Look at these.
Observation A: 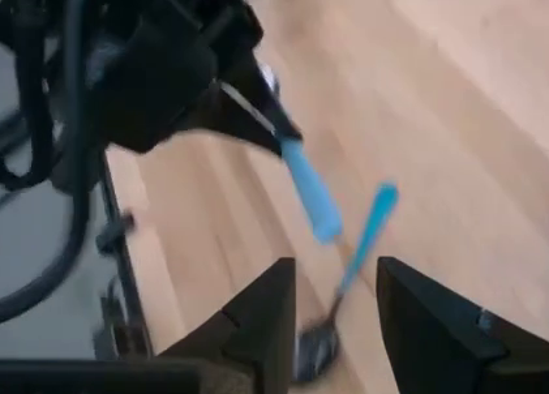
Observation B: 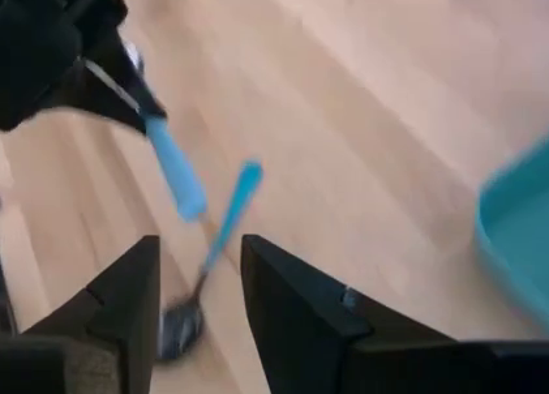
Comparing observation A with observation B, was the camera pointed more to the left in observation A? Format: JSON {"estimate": "yes"}
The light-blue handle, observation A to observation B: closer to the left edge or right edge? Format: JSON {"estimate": "left edge"}
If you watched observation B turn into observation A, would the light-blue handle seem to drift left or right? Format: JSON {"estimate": "right"}
